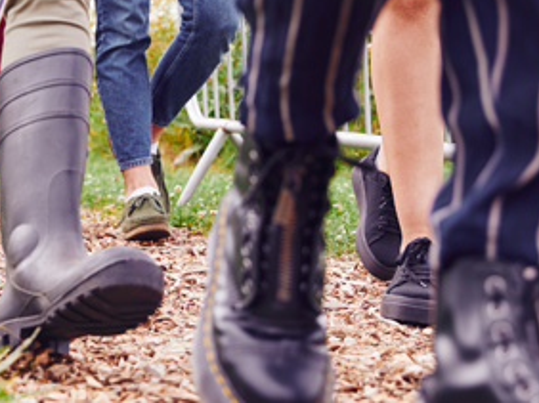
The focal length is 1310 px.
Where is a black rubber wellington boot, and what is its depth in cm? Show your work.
Location: (52, 212)
Opposite edges: (33, 56), (79, 335)
Size in the image = √((79 − 33)² + (335 − 56)²) = 283 px
Actual size ≈ 36.4 cm
Distance from the camera = focal length × actual size / size in the image = 1310 × 36.4 / 283 = 168.5 cm
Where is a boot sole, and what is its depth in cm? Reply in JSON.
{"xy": [92, 308], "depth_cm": 154.9}
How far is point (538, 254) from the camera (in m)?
1.19
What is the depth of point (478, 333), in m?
1.17
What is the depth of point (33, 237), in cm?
168.2
